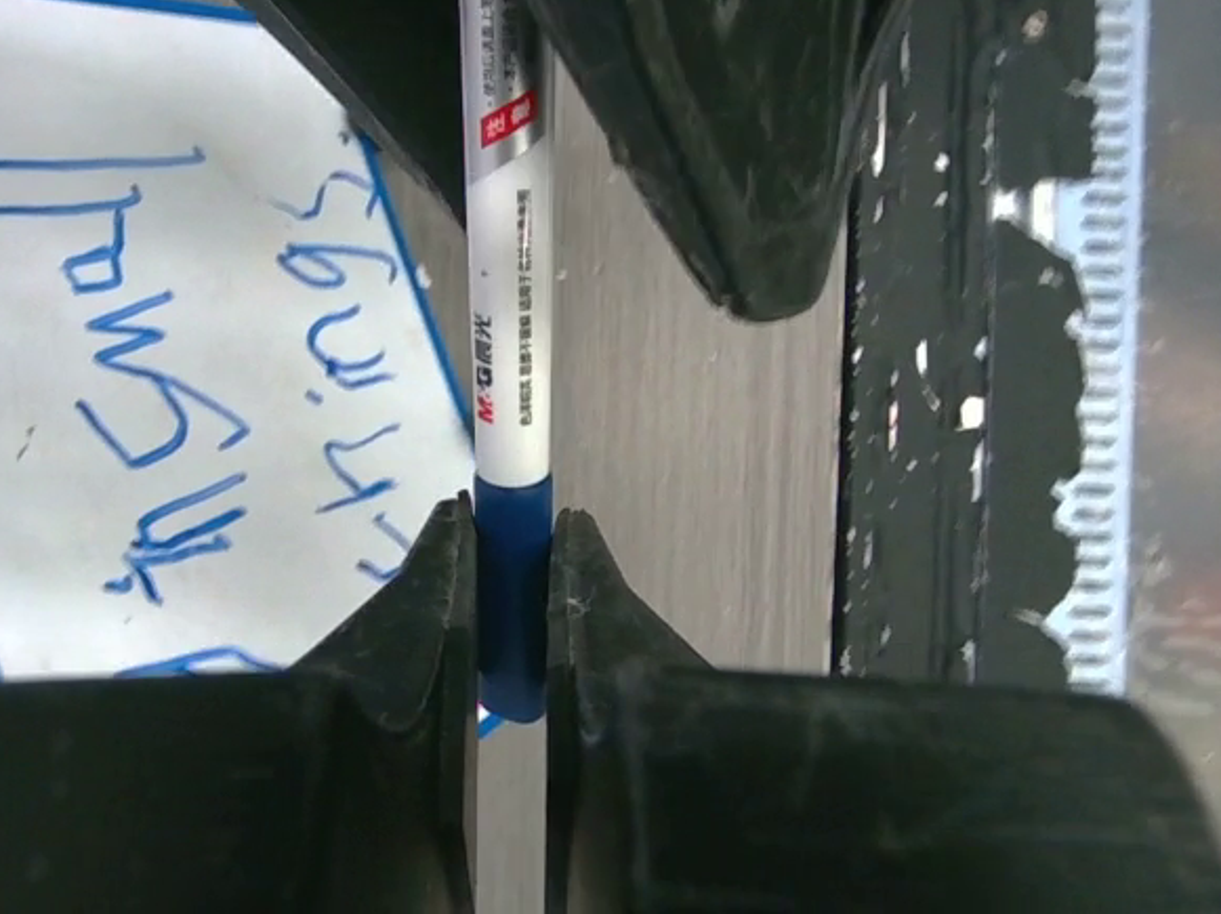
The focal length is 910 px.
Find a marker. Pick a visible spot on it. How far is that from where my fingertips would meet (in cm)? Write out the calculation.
Where the fingertips would meet: at (509, 524), depth: about 14.9 cm
Marker: at (511, 326), depth: about 11.1 cm
Ahead = object depth - fingertip depth = 11.1 - 14.9 = -3.8 cm
Right of the fingertips: about 0.1 cm
Down from the fingertips: about -2.9 cm
Straight-line distance = sqrt(ahead^2 + right^2 + down^2) = sqrt((-3.8)^2 + 0.1^2 + (-2.9)^2) = 4.8 cm
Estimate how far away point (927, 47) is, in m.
0.412
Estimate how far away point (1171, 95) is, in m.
0.409
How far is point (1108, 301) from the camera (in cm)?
40.9
